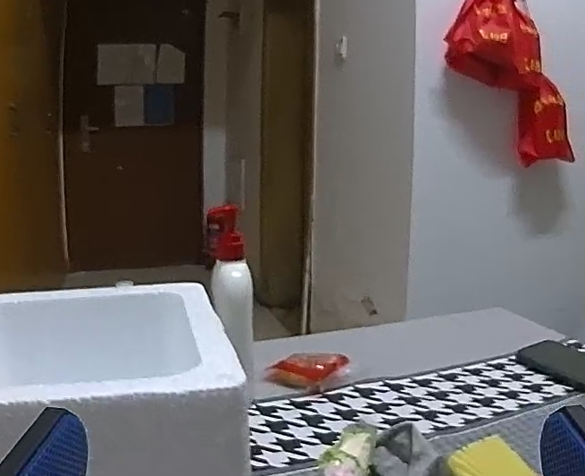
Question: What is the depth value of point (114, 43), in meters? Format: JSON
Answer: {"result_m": 3.682}

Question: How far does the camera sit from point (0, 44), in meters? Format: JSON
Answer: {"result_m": 1.678}

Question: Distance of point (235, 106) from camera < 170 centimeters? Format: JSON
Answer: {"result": false}

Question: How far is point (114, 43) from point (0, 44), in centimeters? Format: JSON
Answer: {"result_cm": 214.4}

